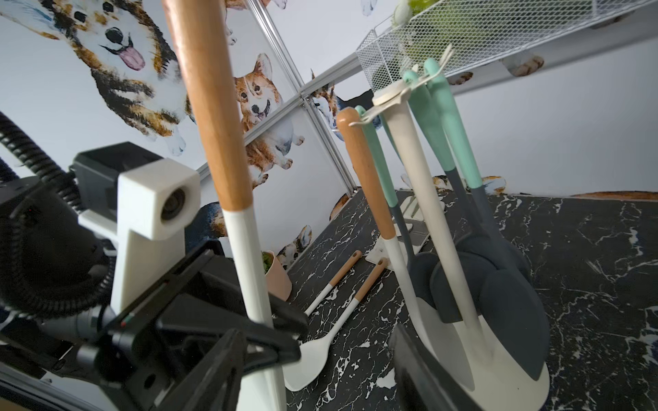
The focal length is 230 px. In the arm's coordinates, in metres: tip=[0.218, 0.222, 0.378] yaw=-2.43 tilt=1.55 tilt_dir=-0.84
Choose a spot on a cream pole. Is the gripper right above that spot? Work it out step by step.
Cream pole: at (420, 199)
Where the gripper would land: below the image
Error right in the image ≈ 0.078 m
Error up in the image ≈ 0.143 m
Image right, in the arm's axes = (cos(yaw), sin(yaw)) = (cos(-2.43), sin(-2.43)) = (-0.757, -0.653)
Image up, in the arm's axes = (-sin(yaw), cos(yaw)) = (0.653, -0.757)
Move = error right × image right + error up × image up = 0.078 × (-0.757, -0.653) + 0.143 × (0.653, -0.757) = (0.034, -0.159) m
Goal = tip + move = (0.218, 0.222) + (0.034, -0.159) = (0.252, 0.063) m
Length of the move = √(0.034² + (-0.159)²) = 0.163 m
Lined up (within 0.02 m)? 0.163 ≥ 0.02, so no
